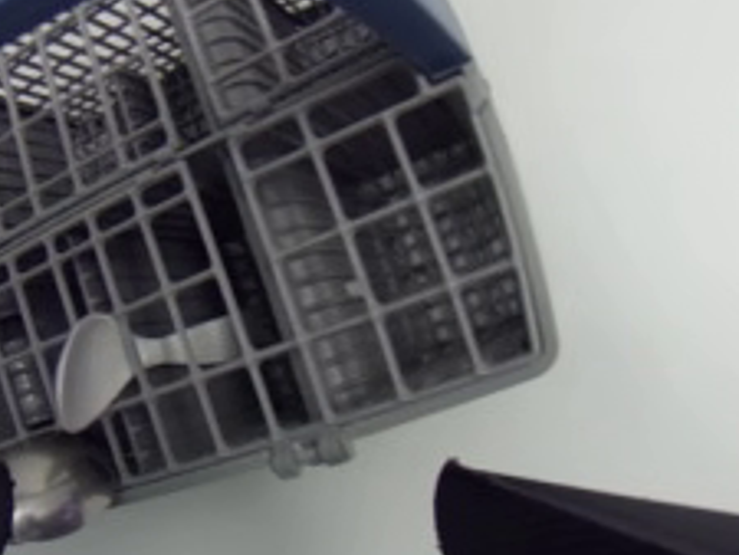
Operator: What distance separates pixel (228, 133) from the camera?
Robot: 165 mm
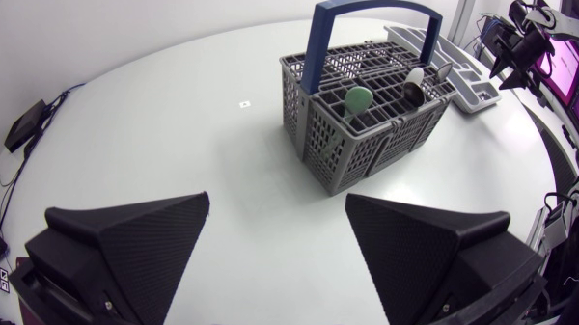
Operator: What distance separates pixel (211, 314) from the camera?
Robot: 187 mm
